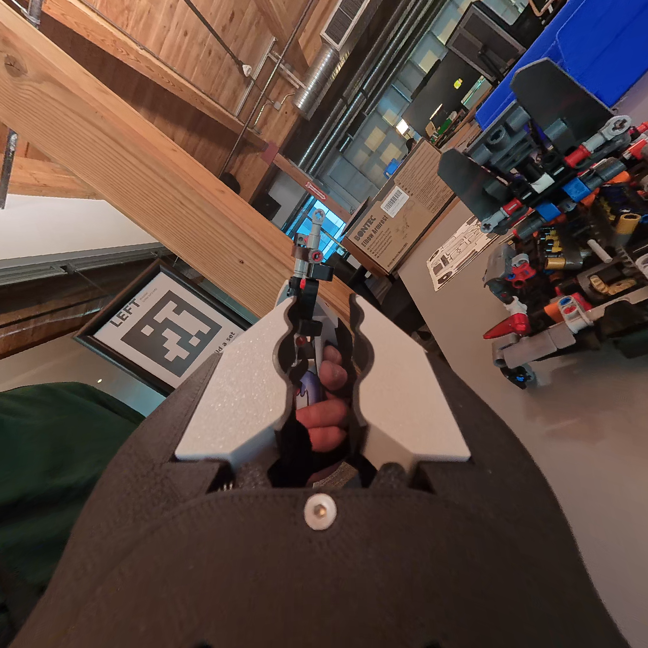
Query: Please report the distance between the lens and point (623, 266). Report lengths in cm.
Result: Around 14.2 cm.
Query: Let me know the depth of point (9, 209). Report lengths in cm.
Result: Depth: 191.2 cm.
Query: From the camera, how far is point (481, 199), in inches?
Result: That's 6.4 in.
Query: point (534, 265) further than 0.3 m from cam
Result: No
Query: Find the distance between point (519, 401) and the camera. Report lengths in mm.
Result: Around 163 mm.
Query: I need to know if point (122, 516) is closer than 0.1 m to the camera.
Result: Yes
